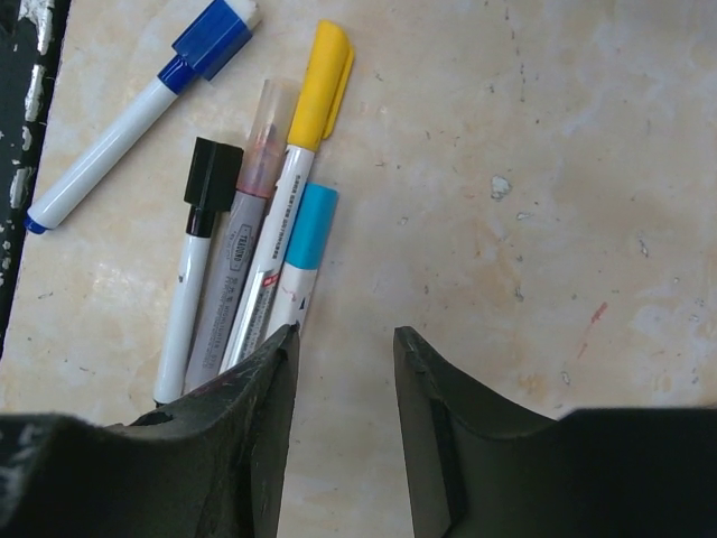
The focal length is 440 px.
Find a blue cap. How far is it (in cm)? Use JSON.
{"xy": [312, 229], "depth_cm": 15.8}
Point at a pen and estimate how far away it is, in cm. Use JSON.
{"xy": [220, 30], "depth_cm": 14.2}
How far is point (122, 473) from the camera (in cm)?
4.1
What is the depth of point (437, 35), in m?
0.16
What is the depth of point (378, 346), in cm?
17.7
